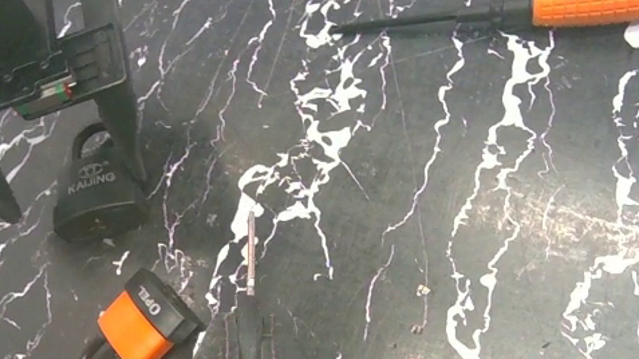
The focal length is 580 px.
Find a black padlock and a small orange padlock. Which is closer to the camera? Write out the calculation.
Black padlock: at (101, 202), depth: about 35.8 cm
Small orange padlock: at (149, 320), depth: about 31.2 cm
Compare the depths: 31.2 < 35.8
Closer: small orange padlock
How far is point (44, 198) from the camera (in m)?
0.408
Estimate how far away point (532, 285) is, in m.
0.279
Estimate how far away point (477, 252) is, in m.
0.294
